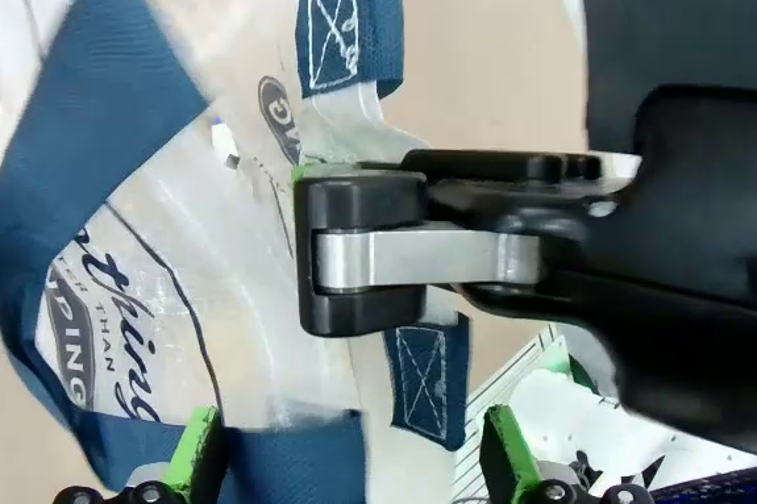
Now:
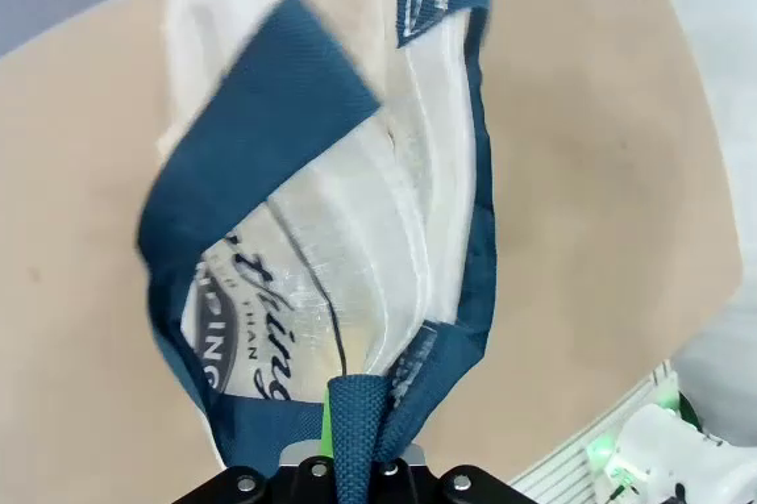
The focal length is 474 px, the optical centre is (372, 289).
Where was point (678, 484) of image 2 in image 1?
[579, 451]
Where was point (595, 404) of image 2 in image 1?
[479, 374]
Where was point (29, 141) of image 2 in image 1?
out of view
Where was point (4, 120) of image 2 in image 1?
out of view
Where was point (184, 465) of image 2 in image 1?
[44, 477]
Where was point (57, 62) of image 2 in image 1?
out of view
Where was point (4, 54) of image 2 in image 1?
out of view
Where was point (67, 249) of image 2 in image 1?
out of view
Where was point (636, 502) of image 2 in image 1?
hidden
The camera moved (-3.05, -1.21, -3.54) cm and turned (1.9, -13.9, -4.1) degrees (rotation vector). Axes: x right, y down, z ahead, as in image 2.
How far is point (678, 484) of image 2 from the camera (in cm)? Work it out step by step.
Match in image 1: (579, 451)
Lens distortion: too large to triangulate
Estimated depth ≈ 59.9 cm
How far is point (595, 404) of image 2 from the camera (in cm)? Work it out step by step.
Match in image 1: (479, 374)
Lens distortion: too large to triangulate
Estimated depth ≈ 54.6 cm
